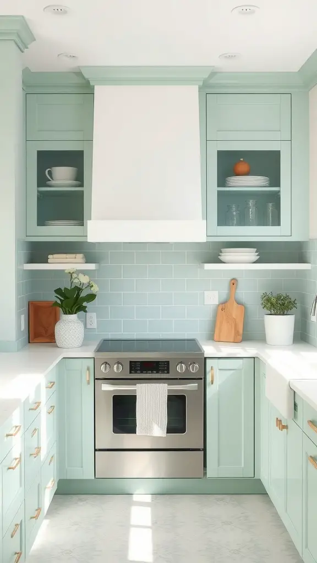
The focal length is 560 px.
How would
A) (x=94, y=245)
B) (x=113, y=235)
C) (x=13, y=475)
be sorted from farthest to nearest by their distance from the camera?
(x=94, y=245), (x=113, y=235), (x=13, y=475)

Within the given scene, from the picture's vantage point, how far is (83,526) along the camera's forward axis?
10.4 feet

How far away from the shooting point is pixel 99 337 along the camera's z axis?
4.14m

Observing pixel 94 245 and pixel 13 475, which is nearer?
pixel 13 475

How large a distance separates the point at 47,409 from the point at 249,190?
6.31 feet

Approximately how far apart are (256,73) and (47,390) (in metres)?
2.43

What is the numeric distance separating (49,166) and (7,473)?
2232mm

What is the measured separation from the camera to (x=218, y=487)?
12.0ft

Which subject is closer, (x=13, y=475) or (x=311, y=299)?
(x=13, y=475)

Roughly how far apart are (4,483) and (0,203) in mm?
1777

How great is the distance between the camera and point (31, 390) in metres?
2.57

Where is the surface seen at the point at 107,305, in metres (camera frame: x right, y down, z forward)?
(-0.38, 0.18, 4.14)

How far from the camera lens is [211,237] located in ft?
12.5

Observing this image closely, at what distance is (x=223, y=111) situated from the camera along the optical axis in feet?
12.4

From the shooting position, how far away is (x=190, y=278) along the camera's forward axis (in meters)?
4.15

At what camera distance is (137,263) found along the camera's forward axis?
4141 mm

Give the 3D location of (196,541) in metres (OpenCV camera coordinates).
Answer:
(0.20, 1.39, 3.01)

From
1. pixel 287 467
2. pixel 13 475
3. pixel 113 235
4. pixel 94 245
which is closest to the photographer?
pixel 13 475

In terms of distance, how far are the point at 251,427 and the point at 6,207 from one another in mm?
2038

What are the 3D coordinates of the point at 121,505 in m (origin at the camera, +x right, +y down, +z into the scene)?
(-0.23, 1.37, 3.45)

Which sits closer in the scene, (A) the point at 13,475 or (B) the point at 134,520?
(A) the point at 13,475

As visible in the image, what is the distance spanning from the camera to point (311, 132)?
3748 millimetres

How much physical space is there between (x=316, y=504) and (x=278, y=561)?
766 mm
